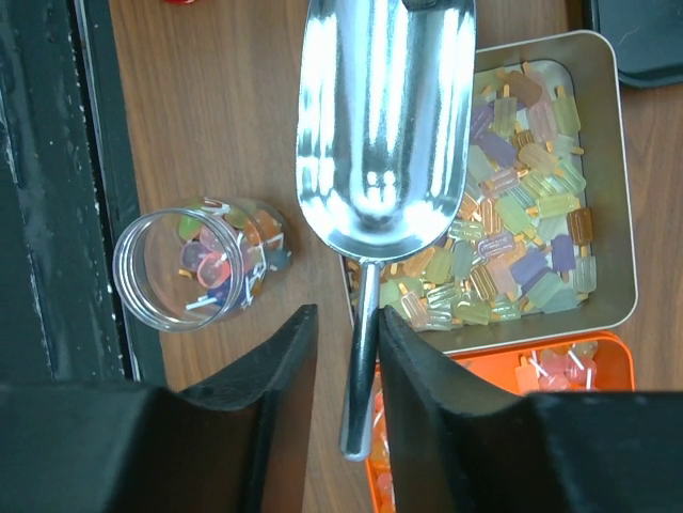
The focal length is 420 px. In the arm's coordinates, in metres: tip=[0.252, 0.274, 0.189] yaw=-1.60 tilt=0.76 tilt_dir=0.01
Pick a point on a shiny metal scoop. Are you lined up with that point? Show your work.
Shiny metal scoop: pixel (387, 64)
Where the gripper would land, going straight down: (356, 259)
Error right in the image ≈ 0.014 m
Error up in the image ≈ 0.083 m
Image right, in the arm's axes = (cos(yaw), sin(yaw)) = (cos(-1.60), sin(-1.60)) = (-0.029, -1.000)
Image up, in the arm's axes = (-sin(yaw), cos(yaw)) = (1.000, -0.029)
Move = error right · image right + error up · image up = 0.014 · (-0.029, -1.000) + 0.083 · (1.000, -0.029) = (0.083, -0.016) m
Target = tip + move = (0.252, 0.274) + (0.083, -0.016) = (0.335, 0.258) m
Distance to move = √(0.083² + (-0.016)²) = 0.085 m
Lined up (within 0.02 m)? 0.085 ≥ 0.02, so no
